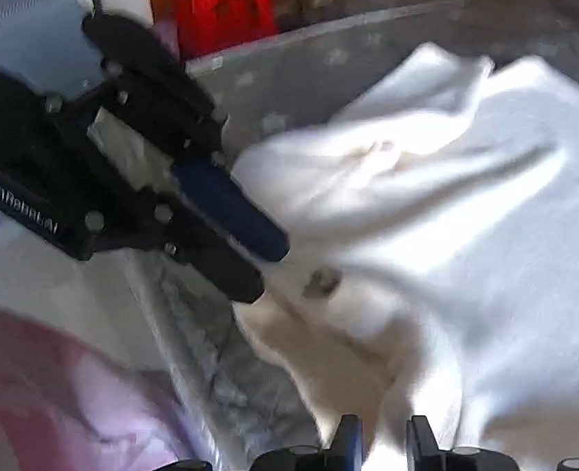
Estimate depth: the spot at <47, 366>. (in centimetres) Seen from the camera, the spot at <47, 366> lies at a depth of 26.0 cm.
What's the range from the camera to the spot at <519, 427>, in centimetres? From the viewpoint of this photo, the spot at <519, 427> is 17.7 cm away.
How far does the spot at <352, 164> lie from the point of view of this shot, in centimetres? The estimated depth of the spot at <352, 164> from the camera is 31.0 cm.
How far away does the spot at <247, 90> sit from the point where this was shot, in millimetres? The spot at <247, 90> has a depth from the camera of 444 mm.
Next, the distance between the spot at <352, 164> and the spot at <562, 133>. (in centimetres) The spot at <562, 133> lies at a distance from the spot at <352, 164> of about 16.3 cm.
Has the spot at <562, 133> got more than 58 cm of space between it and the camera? nope
